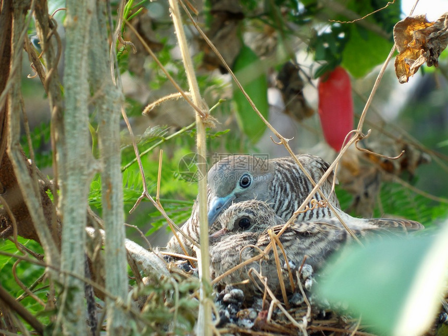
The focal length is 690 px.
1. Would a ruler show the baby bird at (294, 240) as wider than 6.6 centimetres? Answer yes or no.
No.
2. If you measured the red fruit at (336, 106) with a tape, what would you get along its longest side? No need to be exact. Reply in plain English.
Best guess, 4 centimetres.
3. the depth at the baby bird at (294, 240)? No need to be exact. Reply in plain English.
26 centimetres, roughly.
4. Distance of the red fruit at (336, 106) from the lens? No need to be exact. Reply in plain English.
Depth: 35 centimetres.
